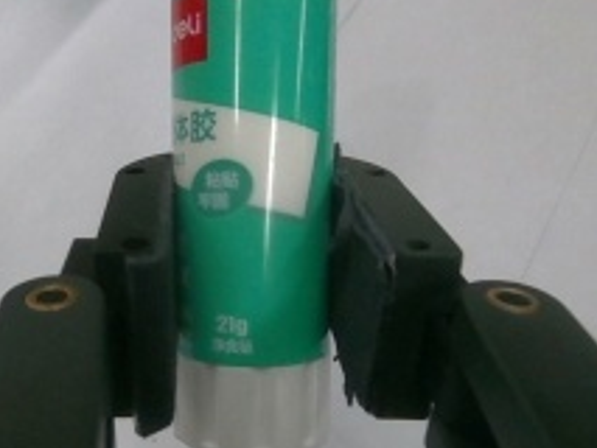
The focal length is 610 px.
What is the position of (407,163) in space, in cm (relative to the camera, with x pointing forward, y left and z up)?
(20.5, -3.4, 1.9)

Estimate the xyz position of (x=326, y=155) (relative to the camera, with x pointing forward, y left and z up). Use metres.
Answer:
(0.096, -0.004, 0.010)

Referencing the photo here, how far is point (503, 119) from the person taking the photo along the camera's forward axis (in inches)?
8.59

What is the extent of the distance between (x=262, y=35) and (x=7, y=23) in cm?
16.6

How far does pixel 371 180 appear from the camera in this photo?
10.1 centimetres

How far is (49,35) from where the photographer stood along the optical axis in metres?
0.213

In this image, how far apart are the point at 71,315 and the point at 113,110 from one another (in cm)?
14.5

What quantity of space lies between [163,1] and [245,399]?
17.8cm

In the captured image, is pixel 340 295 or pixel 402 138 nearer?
pixel 340 295

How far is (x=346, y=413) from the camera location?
0.165 metres

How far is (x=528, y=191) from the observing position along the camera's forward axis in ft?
0.675

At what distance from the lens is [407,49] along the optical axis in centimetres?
22.8

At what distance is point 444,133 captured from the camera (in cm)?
21.2

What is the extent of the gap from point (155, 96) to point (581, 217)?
142 millimetres

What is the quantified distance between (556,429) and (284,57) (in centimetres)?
5.9

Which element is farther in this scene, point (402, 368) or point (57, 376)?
point (402, 368)

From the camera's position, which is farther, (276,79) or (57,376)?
(276,79)

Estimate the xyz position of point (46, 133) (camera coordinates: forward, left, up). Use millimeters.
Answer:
(194, 83, 30)

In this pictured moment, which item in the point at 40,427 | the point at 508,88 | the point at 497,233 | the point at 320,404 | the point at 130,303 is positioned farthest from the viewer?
the point at 508,88

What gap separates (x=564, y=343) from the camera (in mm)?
72

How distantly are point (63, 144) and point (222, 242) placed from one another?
127 millimetres

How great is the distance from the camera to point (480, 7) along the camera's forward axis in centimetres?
24.2

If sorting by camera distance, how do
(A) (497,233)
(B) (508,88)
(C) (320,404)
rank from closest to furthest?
(C) (320,404), (A) (497,233), (B) (508,88)
